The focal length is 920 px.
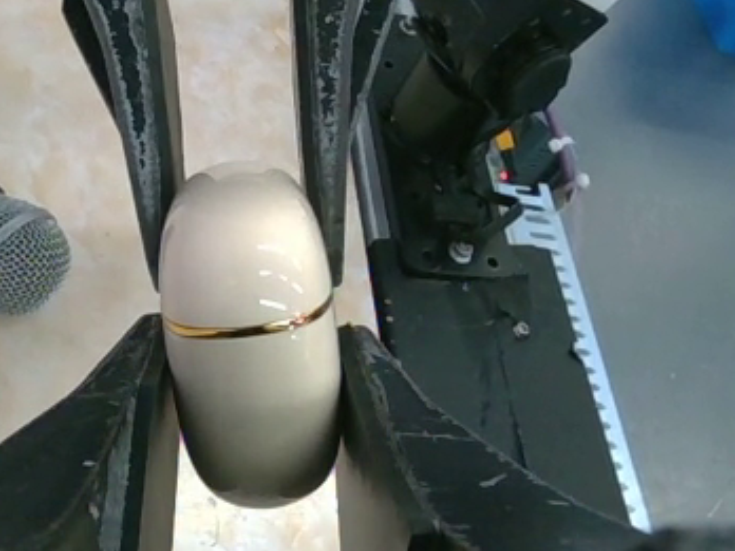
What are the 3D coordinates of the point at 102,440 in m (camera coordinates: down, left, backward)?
(0.017, 0.027, -0.092)

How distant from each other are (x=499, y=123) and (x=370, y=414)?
419 millimetres

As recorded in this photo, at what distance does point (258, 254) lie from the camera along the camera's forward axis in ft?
0.36

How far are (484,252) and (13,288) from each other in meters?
0.27

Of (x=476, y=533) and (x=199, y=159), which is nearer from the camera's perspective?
(x=476, y=533)

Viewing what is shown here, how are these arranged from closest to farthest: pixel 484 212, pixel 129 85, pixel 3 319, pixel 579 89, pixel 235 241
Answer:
pixel 235 241
pixel 129 85
pixel 3 319
pixel 484 212
pixel 579 89

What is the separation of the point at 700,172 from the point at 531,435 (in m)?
0.28

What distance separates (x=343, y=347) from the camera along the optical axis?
0.13 m

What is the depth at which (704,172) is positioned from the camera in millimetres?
661

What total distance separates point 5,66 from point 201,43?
0.394ft

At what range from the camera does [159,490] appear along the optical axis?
0.11 meters

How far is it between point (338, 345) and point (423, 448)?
3.0 cm

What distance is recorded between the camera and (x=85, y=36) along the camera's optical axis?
0.17 meters

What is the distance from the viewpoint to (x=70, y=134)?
18.18 inches

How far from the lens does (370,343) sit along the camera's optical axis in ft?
0.43

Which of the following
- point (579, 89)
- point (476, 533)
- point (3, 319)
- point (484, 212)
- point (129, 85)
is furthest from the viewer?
point (579, 89)

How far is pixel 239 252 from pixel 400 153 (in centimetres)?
43.2

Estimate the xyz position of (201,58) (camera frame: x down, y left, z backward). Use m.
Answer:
(-0.129, 0.099, -0.528)

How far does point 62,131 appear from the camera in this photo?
18.07 inches

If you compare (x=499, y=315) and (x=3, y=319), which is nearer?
(x=3, y=319)

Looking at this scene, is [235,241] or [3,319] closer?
[235,241]

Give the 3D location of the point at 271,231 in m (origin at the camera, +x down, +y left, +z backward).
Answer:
(-0.006, 0.012, -0.112)

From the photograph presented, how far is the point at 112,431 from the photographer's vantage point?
94 millimetres
